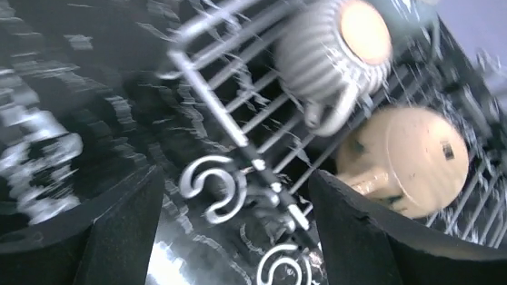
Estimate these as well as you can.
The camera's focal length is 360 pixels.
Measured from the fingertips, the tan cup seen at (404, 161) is 7.5 in away.
